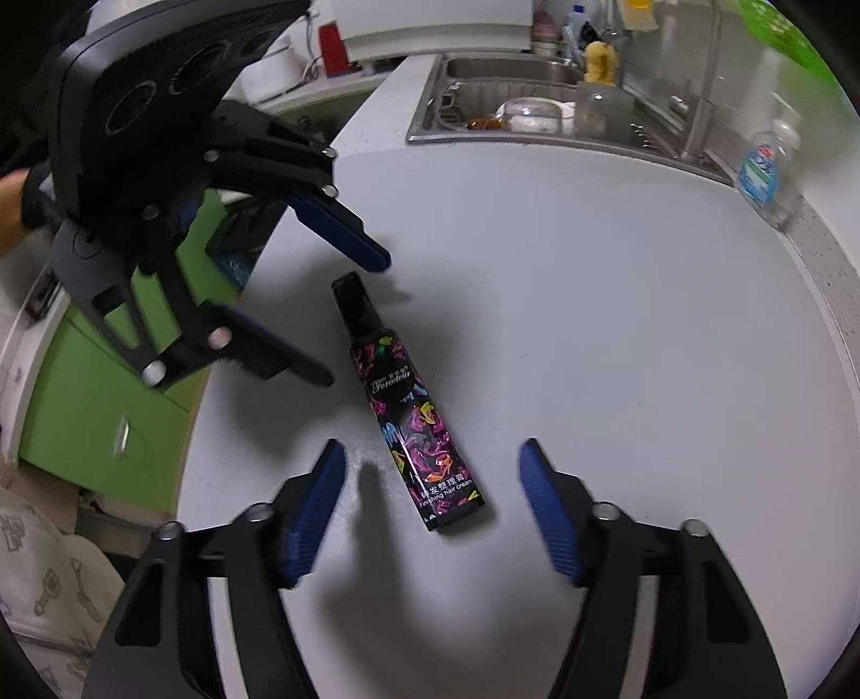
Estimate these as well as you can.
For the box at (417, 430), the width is 0.8 inches.
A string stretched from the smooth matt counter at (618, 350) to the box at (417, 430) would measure 4.2 inches.
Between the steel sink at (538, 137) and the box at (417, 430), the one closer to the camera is the box.
